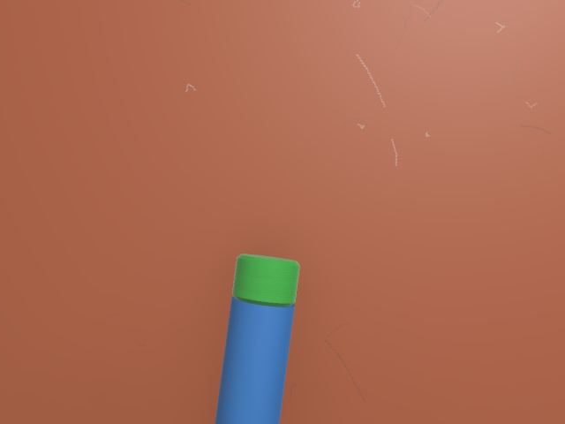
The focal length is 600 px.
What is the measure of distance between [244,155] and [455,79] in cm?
6.5

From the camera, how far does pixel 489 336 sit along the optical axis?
173mm

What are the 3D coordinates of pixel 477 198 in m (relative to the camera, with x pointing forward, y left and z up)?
(0.174, -0.056, 0.004)

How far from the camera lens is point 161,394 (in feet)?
0.558

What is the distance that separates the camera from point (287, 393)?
171 mm

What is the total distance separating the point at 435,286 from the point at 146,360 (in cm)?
8.5

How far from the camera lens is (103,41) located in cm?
17.1

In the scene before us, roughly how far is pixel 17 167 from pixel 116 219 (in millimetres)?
31

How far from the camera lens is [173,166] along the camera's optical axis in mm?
171

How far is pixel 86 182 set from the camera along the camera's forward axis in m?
0.170

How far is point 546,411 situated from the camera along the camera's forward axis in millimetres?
173

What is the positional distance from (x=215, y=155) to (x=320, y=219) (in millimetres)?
35

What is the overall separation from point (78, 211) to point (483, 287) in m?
0.117

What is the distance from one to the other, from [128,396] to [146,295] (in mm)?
29

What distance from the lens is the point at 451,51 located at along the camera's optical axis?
174 mm

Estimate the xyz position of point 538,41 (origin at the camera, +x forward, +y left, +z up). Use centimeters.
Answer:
(17.5, -7.4, 5.0)

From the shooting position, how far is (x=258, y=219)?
0.564 ft

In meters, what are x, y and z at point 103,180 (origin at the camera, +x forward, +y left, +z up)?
(0.171, 0.051, 0.009)
